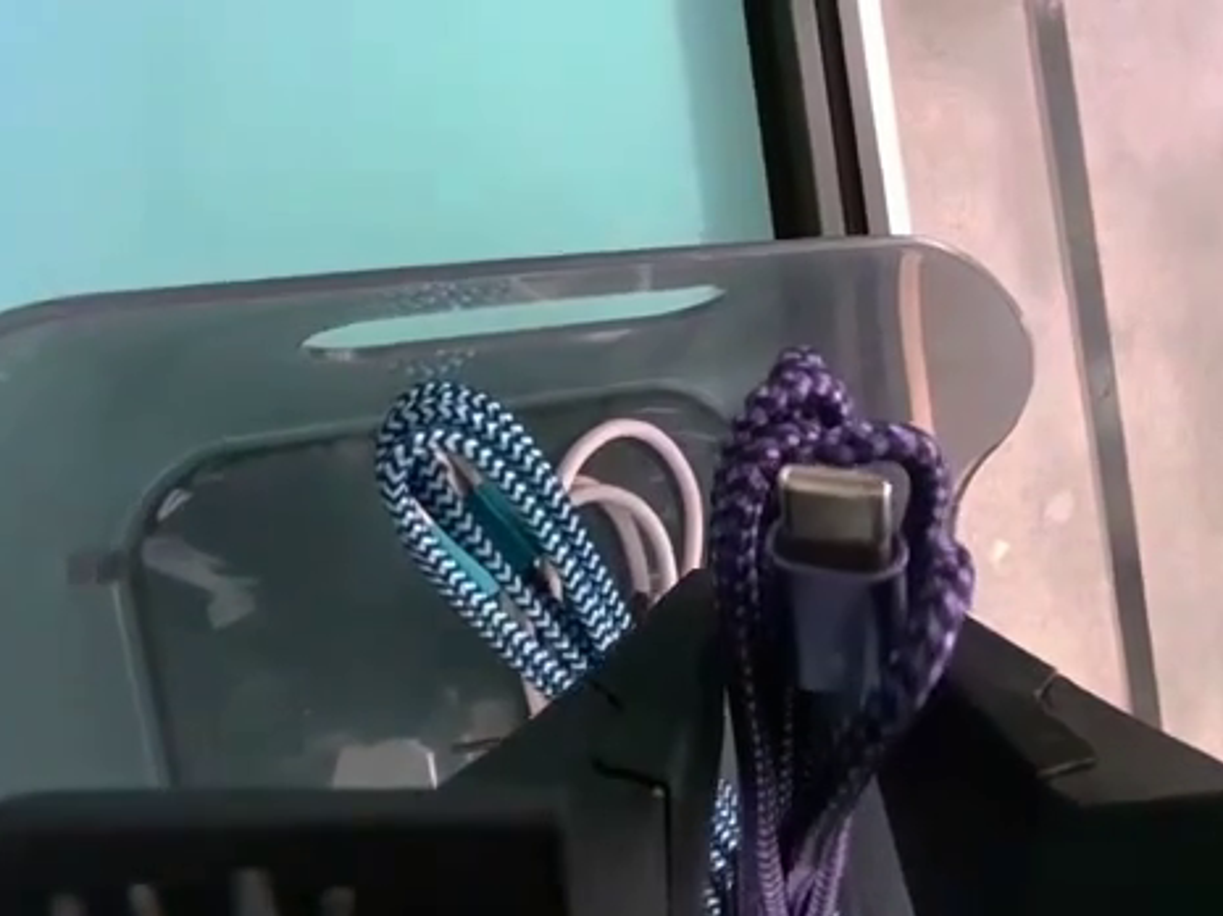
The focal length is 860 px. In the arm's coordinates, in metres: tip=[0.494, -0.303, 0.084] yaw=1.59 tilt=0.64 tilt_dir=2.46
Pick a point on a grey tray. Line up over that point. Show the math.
Grey tray: at (48, 396)
Where the gripper would land: (612, 599)
Offset right in the picture ≈ -0.082 m
Offset up in the picture ≈ 0.022 m
Picture right, in the arm's axes = (cos(yaw), sin(yaw)) = (cos(1.59), sin(1.59)) = (-0.019, 1.000)
Picture up, in the arm's axes = (-sin(yaw), cos(yaw)) = (-1.000, -0.019)
Move = offset right · picture right + offset up · picture up = -0.082 · (-0.019, 1.000) + 0.022 · (-1.000, -0.019) = (-0.020, -0.082) m
Goal = tip + move = (0.494, -0.303) + (-0.020, -0.082) = (0.474, -0.385) m
Distance to move = √((-0.020)² + (-0.082)²) = 0.084 m
Lined up before the move (within 0.02 m)? 0.084 ≥ 0.02, so no
